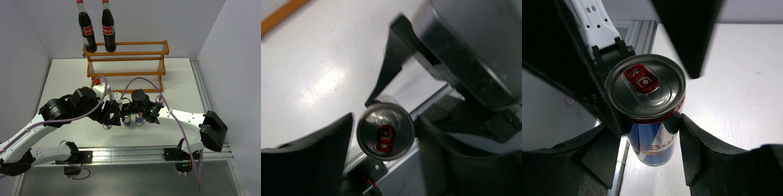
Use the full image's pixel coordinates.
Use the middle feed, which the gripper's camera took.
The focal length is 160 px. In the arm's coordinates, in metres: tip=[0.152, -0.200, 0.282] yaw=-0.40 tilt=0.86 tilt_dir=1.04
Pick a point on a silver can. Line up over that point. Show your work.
Silver can: pixel (384, 131)
Going straight down, the gripper lands at: (384, 118)
Gap right in the picture ~ 0.000 m
Gap up in the picture ~ -0.010 m
Picture right, in the arm's axes = (cos(yaw), sin(yaw)) = (cos(-0.40), sin(-0.40)) = (0.921, -0.389)
Picture up, in the arm's axes = (-sin(yaw), cos(yaw)) = (0.389, 0.921)
Move = gap right * picture right + gap up * picture up = 0.000 * (0.921, -0.389) + (-0.010) * (0.389, 0.921) = (-0.004, -0.009) m
New position = tip + move = (0.152, -0.200) + (-0.004, -0.009) = (0.148, -0.209) m
Distance to move = sqrt((-0.004)**2 + (-0.009)**2) = 0.010 m
Lined up before the move (within 0.02 m)? 0.010 < 0.02, so yes
